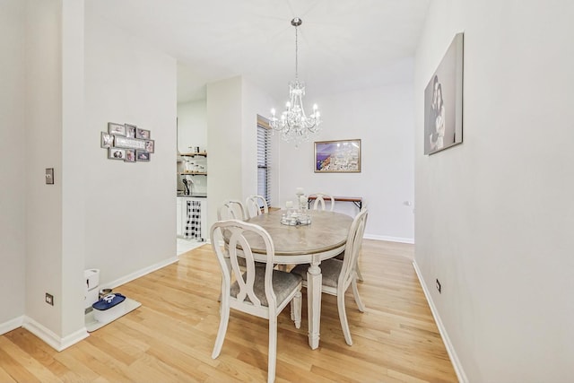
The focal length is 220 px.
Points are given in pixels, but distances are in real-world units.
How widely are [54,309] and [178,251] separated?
205 cm

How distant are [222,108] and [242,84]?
54 centimetres

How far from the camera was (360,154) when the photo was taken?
4.46 metres

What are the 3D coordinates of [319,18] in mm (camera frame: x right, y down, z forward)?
(356, -1885, 2398)

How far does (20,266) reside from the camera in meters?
1.84

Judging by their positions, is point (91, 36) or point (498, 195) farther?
point (91, 36)

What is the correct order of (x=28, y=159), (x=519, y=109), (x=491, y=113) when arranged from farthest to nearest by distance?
(x=28, y=159)
(x=491, y=113)
(x=519, y=109)

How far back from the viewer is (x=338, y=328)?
1.81 meters

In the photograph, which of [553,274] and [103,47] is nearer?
[553,274]

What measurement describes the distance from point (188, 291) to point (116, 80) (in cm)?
250

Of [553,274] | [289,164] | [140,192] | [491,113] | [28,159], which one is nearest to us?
[553,274]

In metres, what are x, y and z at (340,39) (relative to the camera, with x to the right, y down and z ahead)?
(0.67, -1.91, 2.77)

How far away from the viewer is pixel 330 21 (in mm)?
2439

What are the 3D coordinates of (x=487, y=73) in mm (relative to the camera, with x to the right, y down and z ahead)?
(989, -584, 1087)

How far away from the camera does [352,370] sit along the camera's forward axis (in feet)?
4.62

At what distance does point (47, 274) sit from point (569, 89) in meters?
3.00

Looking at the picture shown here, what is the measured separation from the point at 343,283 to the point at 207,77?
3.86 metres

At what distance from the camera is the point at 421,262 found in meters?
2.56

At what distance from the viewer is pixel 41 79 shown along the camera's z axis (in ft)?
5.62

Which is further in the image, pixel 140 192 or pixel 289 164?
pixel 289 164

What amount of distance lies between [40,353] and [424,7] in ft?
14.5

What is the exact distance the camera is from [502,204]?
37.4 inches

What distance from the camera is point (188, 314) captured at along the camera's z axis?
2008mm
